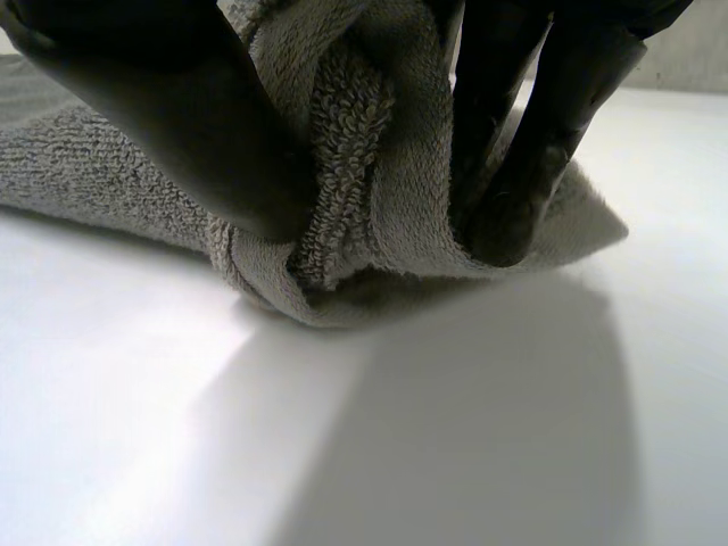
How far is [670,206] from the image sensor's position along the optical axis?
23.0 cm

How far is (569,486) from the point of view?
11.4cm

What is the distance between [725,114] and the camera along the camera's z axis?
45.5cm

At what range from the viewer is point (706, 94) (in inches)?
21.40

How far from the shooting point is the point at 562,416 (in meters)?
0.130

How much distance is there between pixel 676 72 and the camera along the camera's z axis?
547 mm

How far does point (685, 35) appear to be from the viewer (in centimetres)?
52.8
